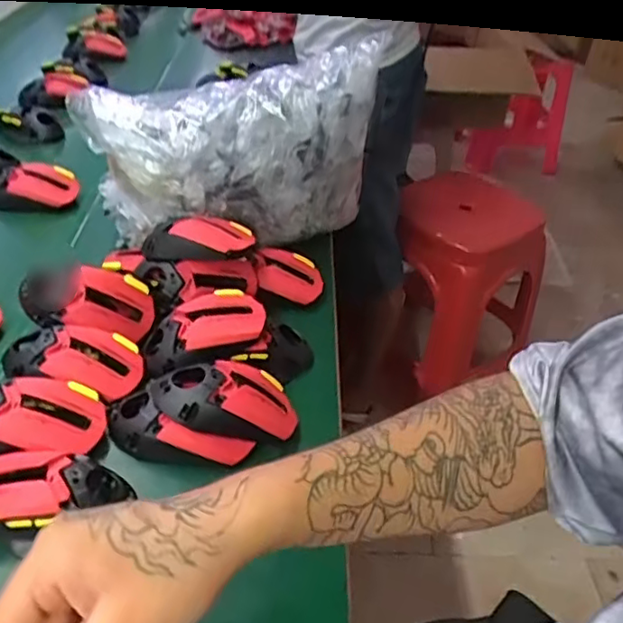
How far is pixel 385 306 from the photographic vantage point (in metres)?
1.32

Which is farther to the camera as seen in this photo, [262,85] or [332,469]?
[262,85]

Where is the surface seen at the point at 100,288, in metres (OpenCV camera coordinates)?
(-0.188, -0.021, 0.558)

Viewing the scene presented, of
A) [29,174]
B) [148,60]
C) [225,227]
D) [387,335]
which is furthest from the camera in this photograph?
[387,335]

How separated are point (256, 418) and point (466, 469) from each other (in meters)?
0.18

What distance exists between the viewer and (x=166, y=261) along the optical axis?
59.5cm

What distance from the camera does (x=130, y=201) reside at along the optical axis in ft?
2.08

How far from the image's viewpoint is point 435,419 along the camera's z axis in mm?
389

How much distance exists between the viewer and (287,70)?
0.62m

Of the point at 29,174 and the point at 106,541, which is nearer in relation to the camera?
the point at 106,541

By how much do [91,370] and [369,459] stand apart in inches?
10.61

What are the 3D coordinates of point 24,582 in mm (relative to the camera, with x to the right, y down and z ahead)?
(-134, 126, 291)

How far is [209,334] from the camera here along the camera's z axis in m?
0.54

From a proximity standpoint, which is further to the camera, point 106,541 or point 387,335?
point 387,335

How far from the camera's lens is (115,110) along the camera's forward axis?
0.61 meters

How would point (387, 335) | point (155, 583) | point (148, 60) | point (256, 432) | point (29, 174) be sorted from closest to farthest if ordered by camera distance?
1. point (155, 583)
2. point (256, 432)
3. point (29, 174)
4. point (148, 60)
5. point (387, 335)

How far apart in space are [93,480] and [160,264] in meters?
0.23

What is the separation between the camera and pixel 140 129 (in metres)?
0.60

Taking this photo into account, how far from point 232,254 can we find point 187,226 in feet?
0.17

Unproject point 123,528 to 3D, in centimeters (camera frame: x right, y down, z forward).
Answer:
(-9.1, 10.4, 30.0)

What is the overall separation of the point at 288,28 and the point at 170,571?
3.807 ft

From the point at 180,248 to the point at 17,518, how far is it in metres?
0.28

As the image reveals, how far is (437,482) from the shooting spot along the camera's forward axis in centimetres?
37.1
